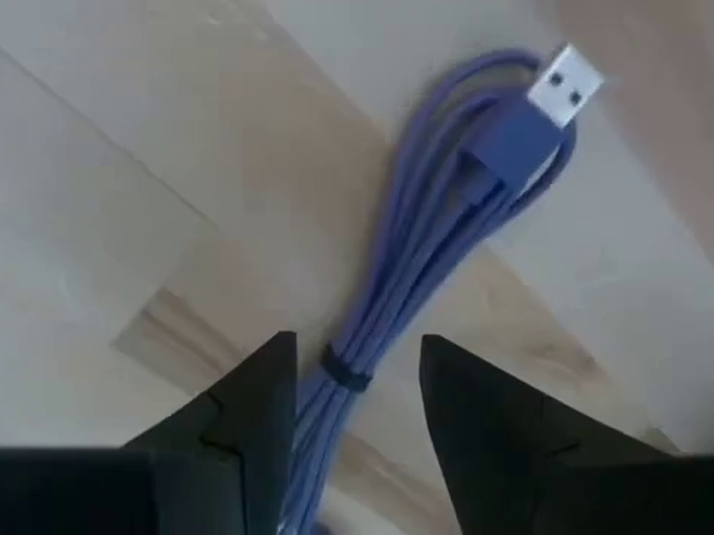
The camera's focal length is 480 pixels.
Pixel [455, 434] lies at roughly 3 inches from the camera.
Pixel [115, 48] lies at roughly 4 inches from the camera.
Pixel [638, 254] lies at roughly 6 inches from the camera.
Pixel [189, 248] lies at roughly 5 inches from the camera.
Pixel [457, 363] lies at roughly 4 inches from the camera.
